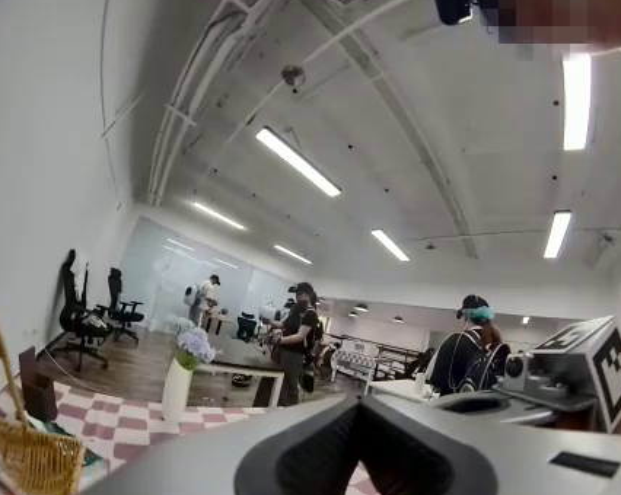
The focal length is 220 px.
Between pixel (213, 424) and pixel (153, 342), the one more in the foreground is pixel (213, 424).
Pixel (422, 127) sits 2.15 m from the camera.
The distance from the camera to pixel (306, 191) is 4.34 m.
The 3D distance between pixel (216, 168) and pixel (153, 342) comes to 3.46 m.
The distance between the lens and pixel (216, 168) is 4.43 m.
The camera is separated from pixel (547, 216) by 2.17 m.
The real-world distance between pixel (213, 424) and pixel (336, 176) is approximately 3.63 m.
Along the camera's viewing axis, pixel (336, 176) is 3.66 m out.
